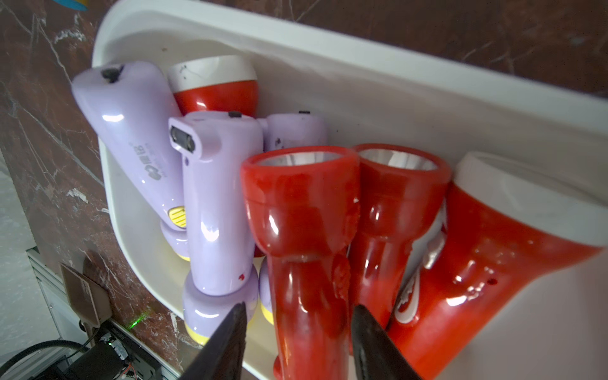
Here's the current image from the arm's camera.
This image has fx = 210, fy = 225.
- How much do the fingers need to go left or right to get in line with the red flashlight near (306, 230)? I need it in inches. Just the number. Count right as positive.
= 0.1
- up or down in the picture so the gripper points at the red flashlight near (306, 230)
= up
